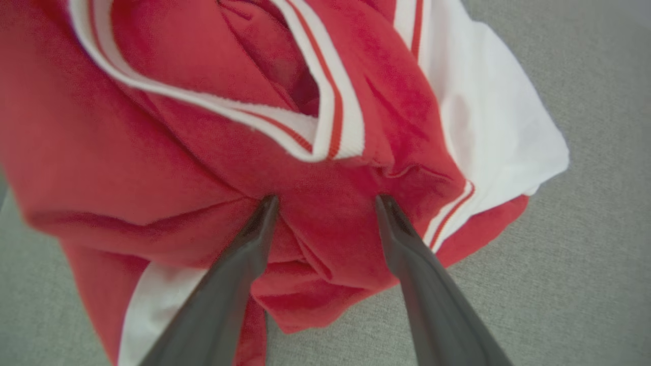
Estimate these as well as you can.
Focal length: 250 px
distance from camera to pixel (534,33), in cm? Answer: 15.7 cm from the camera.
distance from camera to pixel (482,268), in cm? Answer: 13.8 cm from the camera.
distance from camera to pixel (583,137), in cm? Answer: 15.3 cm from the camera.
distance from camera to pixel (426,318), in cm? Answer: 6.2 cm from the camera.
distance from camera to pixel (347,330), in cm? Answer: 13.1 cm from the camera.
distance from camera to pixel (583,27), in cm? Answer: 16.8 cm from the camera.
